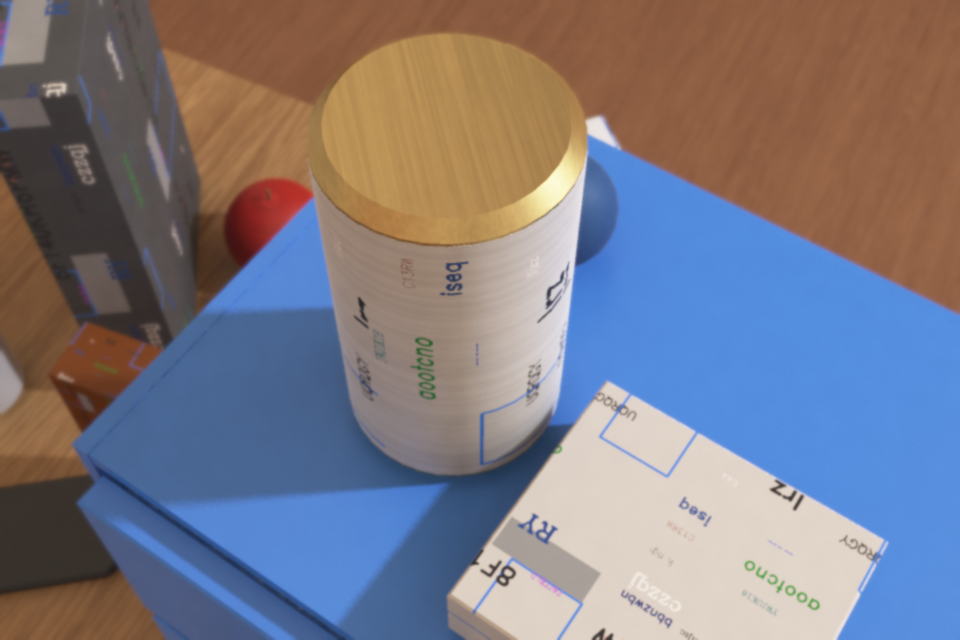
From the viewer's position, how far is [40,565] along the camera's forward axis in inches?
30.19

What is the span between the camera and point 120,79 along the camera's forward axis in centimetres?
70.4

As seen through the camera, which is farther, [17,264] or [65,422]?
[17,264]

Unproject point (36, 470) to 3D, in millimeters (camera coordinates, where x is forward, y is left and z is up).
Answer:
(814, 306, -104)

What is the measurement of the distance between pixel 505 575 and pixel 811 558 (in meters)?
0.08

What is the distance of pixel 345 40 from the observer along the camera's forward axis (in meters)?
1.95

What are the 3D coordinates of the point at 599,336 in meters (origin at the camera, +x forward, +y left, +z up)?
(0.386, -0.039, -0.005)

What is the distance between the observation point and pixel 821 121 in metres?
1.85

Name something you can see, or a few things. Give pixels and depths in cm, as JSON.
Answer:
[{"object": "box", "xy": [660, 544], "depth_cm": 31.8}]

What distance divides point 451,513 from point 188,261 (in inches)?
22.54

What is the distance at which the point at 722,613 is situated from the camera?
12.09 inches

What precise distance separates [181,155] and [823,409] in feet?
2.06

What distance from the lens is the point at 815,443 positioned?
1.194 ft

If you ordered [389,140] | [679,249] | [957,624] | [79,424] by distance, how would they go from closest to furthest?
[389,140] < [957,624] < [679,249] < [79,424]

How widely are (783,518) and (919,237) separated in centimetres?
151.9

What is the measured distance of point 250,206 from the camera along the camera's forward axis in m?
0.85

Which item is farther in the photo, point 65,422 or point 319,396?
point 65,422

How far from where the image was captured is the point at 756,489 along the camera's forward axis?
32.7 cm
